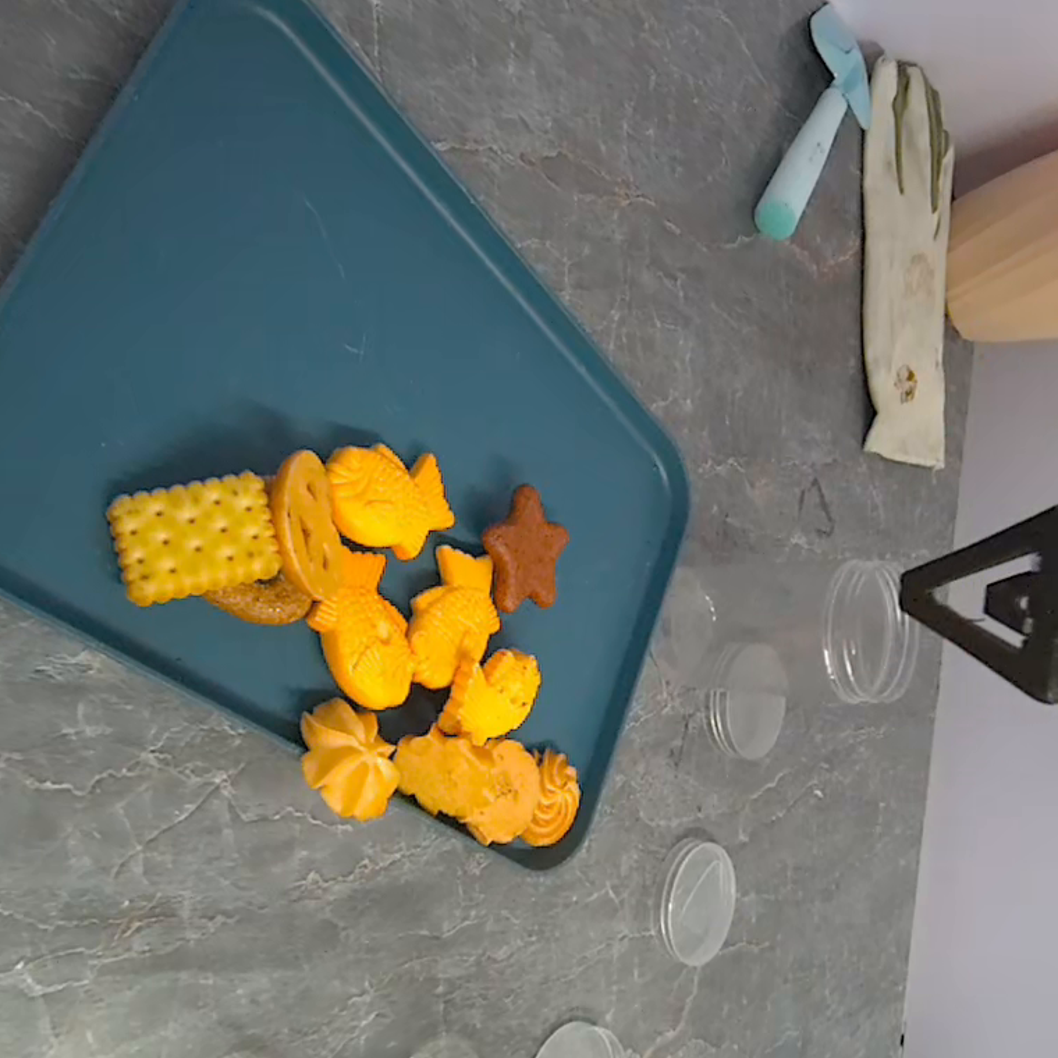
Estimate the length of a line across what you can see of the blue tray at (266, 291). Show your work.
Physical span ≈ 30.9 cm
Edges: (36, 231), (670, 569)
Span in pixels = √((670 − 36)² + (569 − 231)²) = 718 px
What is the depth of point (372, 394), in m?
0.36
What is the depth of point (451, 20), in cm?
38.3
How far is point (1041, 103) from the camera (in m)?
0.67
